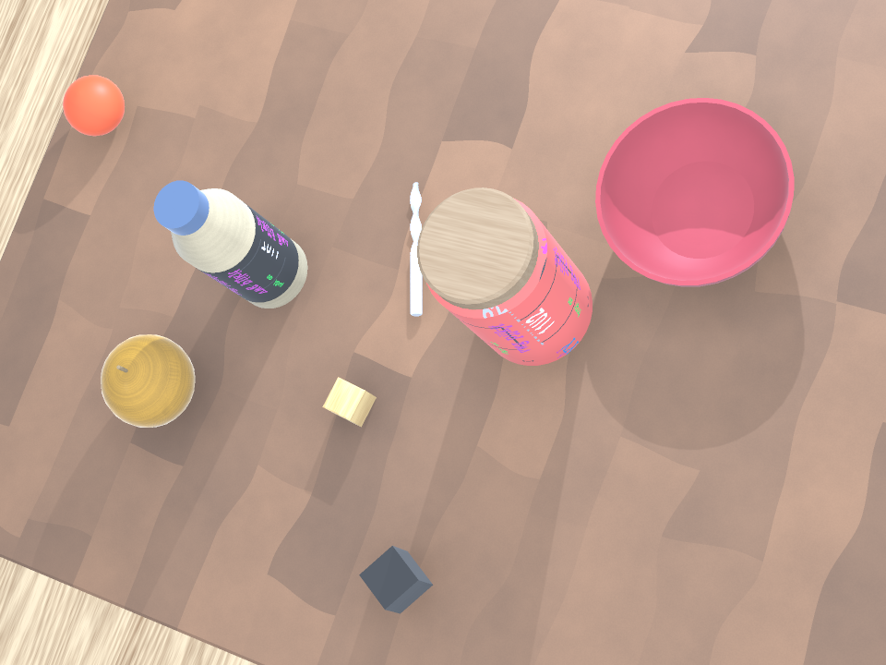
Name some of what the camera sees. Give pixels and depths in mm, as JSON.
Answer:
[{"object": "bowl", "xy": [695, 192], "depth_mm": 938}]

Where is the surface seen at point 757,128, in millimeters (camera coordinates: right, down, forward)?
(188, -122, 909)

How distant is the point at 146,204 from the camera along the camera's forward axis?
1070 mm

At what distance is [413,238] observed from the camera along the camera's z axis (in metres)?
0.992

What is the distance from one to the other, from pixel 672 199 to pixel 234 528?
13.75 inches

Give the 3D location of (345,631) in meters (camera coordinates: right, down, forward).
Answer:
(-0.060, 0.185, 0.941)

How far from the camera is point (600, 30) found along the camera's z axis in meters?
0.992

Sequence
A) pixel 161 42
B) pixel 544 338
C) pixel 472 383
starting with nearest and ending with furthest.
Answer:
1. pixel 544 338
2. pixel 472 383
3. pixel 161 42

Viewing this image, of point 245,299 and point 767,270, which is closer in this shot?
point 767,270

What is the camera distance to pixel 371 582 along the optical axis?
3.002 feet

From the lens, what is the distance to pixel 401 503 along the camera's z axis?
95.1 centimetres

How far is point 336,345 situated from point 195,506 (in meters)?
0.140

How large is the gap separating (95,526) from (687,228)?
1.431ft

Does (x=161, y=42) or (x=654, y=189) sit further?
(x=161, y=42)

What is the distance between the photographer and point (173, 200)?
0.899 meters

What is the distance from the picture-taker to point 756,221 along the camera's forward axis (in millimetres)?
919

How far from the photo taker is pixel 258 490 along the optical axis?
0.985 metres

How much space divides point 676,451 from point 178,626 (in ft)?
1.113
